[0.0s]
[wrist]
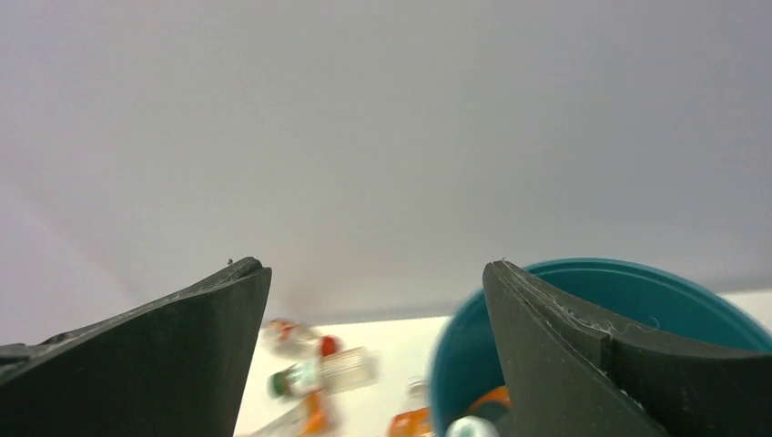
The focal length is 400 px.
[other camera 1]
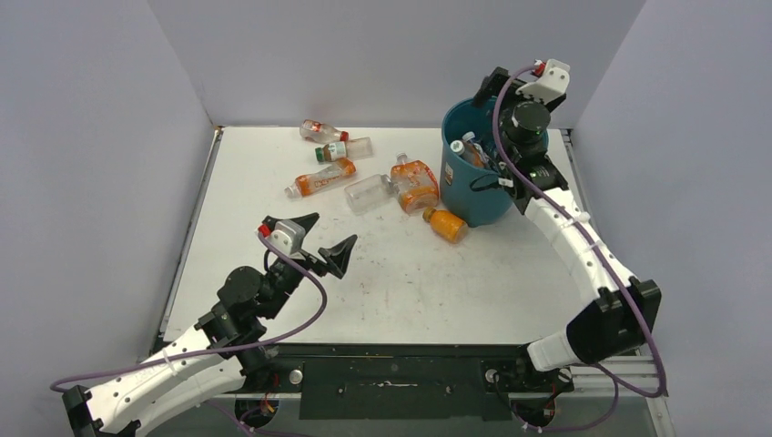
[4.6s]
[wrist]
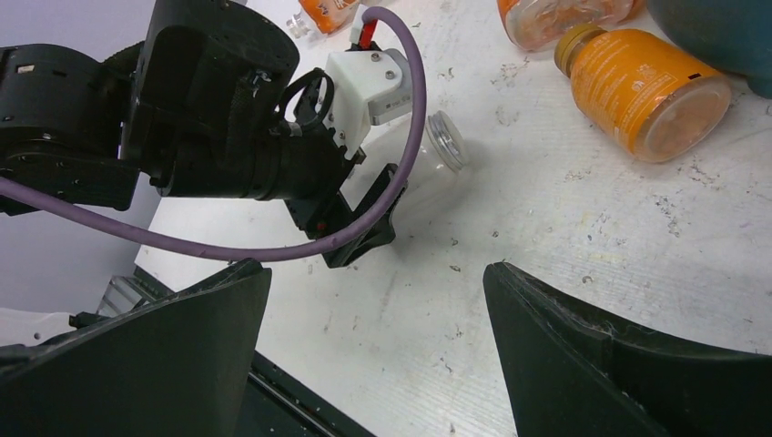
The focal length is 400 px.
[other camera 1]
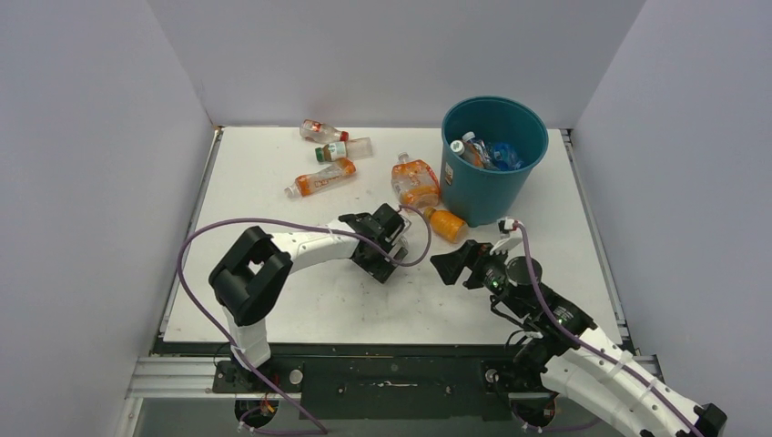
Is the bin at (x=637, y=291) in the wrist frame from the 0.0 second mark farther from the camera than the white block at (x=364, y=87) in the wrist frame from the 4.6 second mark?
Yes.
